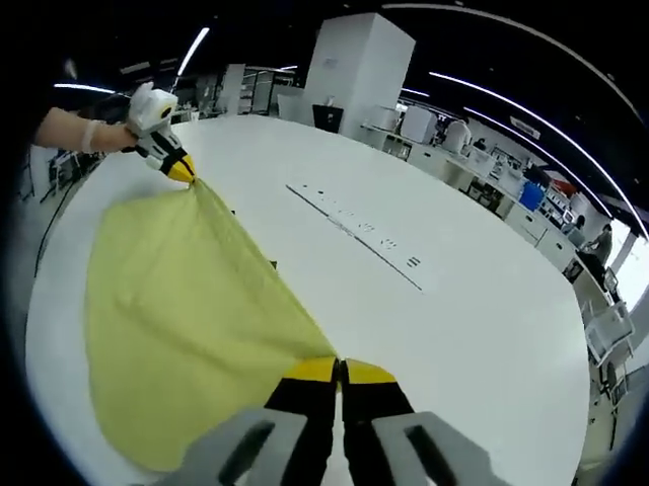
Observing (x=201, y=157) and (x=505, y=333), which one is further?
(x=201, y=157)

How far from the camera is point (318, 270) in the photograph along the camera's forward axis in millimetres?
230

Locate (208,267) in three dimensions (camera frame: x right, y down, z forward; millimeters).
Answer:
(-123, 11, 180)

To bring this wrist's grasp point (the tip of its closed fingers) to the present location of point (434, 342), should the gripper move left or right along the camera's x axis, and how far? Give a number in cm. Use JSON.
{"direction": "right", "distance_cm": 8.7}

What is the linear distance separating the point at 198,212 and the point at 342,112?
2560mm

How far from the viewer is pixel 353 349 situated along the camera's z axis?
0.548 ft

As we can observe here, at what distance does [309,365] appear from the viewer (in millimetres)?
97

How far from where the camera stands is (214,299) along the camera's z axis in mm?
157

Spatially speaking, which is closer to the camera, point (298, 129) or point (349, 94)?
point (298, 129)

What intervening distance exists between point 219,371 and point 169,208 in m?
0.251

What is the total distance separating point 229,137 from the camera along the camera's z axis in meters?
0.640

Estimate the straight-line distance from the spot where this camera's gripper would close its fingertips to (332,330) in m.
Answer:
0.052

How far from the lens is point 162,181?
0.313 meters

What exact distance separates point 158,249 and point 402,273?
0.957 feet

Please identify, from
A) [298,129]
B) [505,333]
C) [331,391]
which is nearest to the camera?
[331,391]

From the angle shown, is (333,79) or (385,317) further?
(333,79)

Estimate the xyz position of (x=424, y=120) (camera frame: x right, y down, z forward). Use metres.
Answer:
(0.899, -1.387, 1.724)

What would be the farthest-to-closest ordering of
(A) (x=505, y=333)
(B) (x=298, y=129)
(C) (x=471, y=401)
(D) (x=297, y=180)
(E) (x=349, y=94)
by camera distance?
(E) (x=349, y=94) > (B) (x=298, y=129) > (D) (x=297, y=180) > (A) (x=505, y=333) > (C) (x=471, y=401)

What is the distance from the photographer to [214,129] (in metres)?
0.768

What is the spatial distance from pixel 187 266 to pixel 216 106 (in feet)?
19.375

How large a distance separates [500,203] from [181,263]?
4487 mm

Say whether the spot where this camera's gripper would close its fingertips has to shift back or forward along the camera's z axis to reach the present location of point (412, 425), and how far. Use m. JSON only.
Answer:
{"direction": "back", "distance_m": 0.079}

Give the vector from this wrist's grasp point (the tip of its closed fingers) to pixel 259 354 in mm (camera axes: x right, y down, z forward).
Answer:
(-64, 13, 2)

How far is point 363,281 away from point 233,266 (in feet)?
0.450

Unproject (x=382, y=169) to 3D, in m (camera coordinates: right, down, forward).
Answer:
(0.144, -0.270, 0.614)

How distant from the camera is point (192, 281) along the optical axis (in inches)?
6.37

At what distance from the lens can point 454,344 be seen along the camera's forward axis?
18.6 cm
